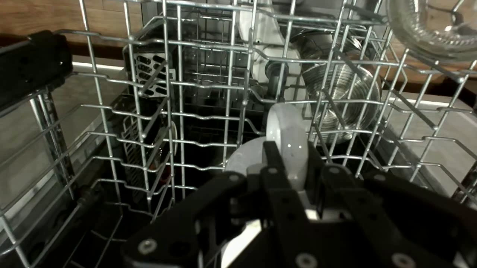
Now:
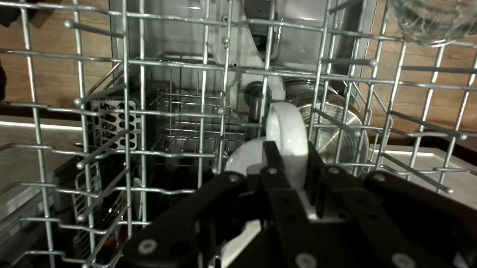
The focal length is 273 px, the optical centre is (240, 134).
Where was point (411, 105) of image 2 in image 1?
hidden
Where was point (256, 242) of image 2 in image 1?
on the gripper
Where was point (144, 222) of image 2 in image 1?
[182, 164]
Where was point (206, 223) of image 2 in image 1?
on the gripper
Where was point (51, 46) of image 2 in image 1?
out of view
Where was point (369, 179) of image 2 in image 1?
on the gripper
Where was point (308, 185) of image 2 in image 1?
on the gripper
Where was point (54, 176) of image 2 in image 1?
[107, 121]
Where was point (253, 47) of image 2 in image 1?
[275, 26]
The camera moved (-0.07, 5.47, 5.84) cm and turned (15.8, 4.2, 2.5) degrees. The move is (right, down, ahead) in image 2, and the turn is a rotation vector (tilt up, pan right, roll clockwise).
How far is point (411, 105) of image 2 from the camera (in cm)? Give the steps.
Same point in image 1: hidden, so can't triangulate
Estimated depth ≈ 91.1 cm
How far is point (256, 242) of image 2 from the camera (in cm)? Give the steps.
Same point in image 1: it moves with the camera, so can't triangulate
Estimated depth ≈ 8.8 cm
